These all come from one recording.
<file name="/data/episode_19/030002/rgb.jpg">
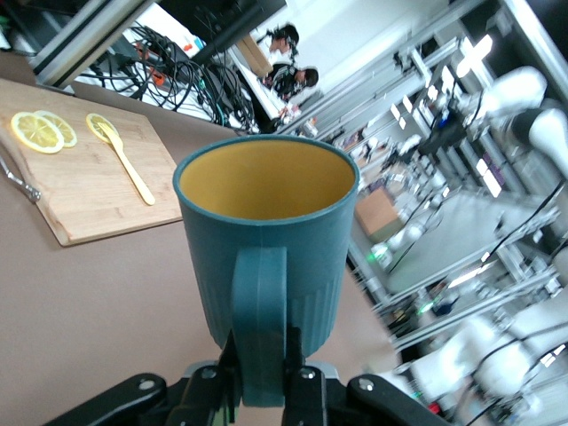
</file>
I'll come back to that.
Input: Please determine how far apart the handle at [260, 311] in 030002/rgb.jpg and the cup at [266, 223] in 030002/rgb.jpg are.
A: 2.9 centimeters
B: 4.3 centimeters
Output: A
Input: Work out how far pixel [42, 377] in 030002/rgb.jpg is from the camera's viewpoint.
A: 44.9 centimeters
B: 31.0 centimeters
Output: B
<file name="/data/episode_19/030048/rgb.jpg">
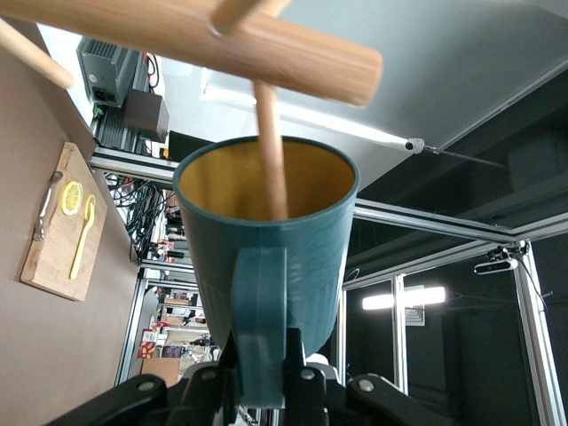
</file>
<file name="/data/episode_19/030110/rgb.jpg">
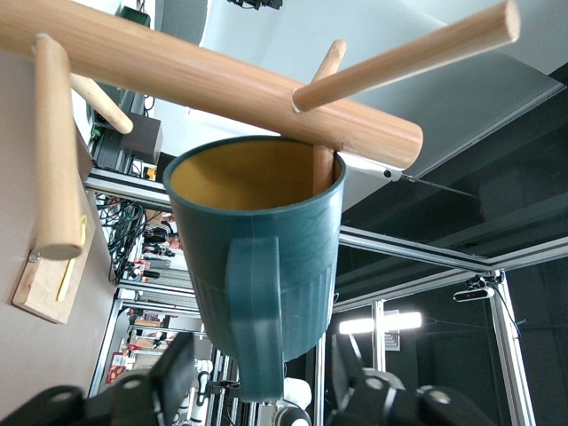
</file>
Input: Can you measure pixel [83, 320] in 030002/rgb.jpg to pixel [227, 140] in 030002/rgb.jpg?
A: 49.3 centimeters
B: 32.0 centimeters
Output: B
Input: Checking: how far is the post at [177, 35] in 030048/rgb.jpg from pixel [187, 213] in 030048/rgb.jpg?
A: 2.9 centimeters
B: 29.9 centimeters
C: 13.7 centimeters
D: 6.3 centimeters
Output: D
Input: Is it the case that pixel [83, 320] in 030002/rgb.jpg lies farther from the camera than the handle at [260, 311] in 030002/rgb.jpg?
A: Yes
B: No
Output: A
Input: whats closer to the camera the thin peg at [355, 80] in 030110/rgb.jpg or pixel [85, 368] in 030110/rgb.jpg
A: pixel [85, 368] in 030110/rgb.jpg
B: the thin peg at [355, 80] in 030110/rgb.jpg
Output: B
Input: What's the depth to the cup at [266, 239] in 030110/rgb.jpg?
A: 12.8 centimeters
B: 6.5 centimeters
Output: A
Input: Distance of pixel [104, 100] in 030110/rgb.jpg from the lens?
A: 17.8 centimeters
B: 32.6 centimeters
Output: A
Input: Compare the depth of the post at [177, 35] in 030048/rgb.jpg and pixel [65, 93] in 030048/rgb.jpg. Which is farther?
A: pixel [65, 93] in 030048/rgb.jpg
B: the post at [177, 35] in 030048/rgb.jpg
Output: A
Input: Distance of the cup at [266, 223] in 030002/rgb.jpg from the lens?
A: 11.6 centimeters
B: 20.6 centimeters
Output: A
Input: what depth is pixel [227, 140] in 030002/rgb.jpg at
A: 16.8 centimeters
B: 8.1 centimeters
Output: A
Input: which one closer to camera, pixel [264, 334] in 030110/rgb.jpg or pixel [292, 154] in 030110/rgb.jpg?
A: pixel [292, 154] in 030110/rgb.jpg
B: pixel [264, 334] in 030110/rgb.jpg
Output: B
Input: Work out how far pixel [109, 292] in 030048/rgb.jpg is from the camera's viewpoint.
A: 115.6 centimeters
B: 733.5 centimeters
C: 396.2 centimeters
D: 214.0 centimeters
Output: A
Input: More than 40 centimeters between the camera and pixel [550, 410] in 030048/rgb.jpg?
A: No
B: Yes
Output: B
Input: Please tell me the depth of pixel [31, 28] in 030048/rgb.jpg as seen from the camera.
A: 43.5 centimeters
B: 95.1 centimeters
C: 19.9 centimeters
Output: A
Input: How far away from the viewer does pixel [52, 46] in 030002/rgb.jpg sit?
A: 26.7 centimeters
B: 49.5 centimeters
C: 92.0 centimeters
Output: B
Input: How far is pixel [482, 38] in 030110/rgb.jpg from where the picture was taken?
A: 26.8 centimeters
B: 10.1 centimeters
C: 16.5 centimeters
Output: B
